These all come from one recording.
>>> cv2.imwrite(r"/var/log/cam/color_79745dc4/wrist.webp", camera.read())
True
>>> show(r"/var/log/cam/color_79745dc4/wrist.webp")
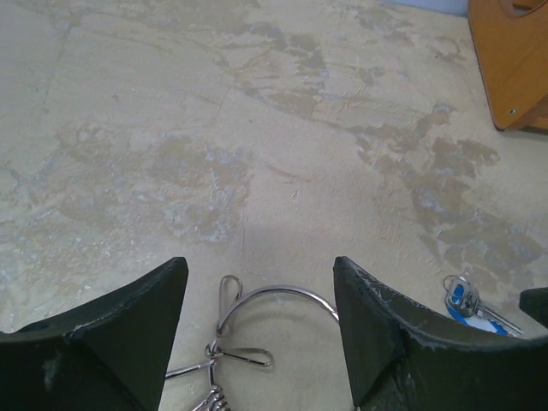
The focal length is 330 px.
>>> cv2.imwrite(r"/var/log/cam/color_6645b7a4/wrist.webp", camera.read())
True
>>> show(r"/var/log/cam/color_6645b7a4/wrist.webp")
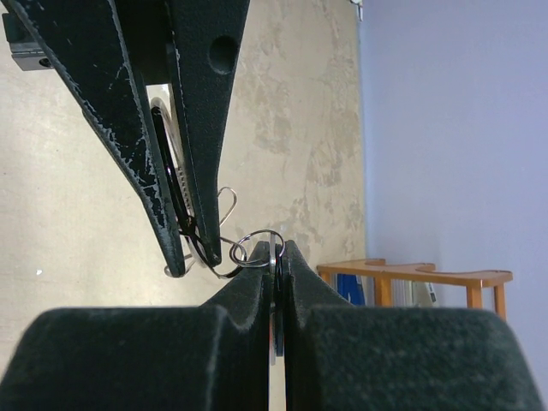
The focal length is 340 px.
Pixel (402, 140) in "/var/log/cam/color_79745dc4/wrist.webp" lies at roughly 27.6 centimeters from the camera.
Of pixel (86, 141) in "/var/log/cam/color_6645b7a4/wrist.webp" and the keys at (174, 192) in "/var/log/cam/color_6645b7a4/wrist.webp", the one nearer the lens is the keys at (174, 192) in "/var/log/cam/color_6645b7a4/wrist.webp".
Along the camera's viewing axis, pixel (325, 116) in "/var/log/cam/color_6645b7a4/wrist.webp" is 70.4 centimeters out.
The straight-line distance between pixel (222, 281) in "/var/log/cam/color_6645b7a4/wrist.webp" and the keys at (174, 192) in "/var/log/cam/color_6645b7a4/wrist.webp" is 43.8 centimeters.
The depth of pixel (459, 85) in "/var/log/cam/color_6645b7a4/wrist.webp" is 64.8 centimeters.
